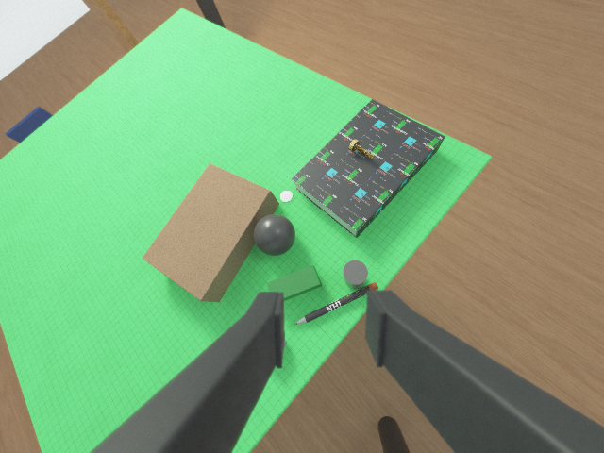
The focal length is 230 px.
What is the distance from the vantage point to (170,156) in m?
0.522

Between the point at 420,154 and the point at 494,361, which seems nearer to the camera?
the point at 494,361

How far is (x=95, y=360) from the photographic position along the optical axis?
15.52 inches

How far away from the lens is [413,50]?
5.507 ft

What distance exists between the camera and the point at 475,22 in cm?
165.5

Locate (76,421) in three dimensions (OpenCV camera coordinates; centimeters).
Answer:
(-35.6, 30.8, 36.6)

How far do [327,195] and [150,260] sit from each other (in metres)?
0.307

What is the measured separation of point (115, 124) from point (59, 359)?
537mm

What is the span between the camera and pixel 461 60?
61.63 inches

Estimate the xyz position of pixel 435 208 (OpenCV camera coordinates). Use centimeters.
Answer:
(21.3, -2.9, 36.8)

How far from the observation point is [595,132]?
4.070 ft

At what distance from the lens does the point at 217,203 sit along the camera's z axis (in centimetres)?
38.8

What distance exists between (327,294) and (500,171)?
1450 millimetres

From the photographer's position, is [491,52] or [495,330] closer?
[495,330]

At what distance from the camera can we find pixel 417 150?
1.209 ft

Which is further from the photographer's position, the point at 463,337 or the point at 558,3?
the point at 558,3

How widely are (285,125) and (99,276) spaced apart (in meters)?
0.475
